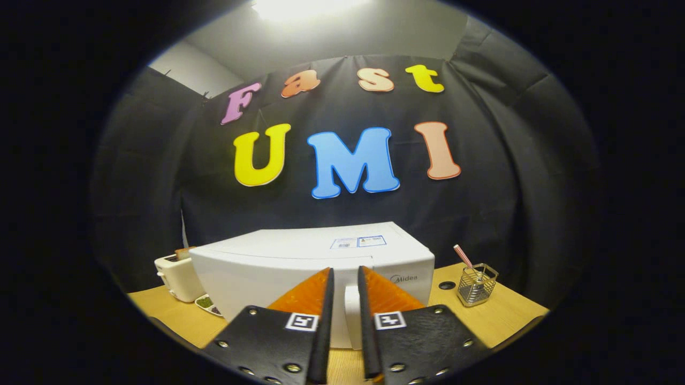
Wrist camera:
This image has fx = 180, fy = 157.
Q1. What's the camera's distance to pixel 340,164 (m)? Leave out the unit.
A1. 0.642

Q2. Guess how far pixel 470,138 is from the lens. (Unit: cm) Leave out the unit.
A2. 56.8

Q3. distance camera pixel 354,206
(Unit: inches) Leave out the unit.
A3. 24.8

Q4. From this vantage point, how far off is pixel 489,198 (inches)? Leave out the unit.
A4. 20.7

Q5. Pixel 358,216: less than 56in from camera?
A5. Yes.

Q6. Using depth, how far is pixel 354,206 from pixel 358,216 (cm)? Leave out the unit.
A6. 4.4

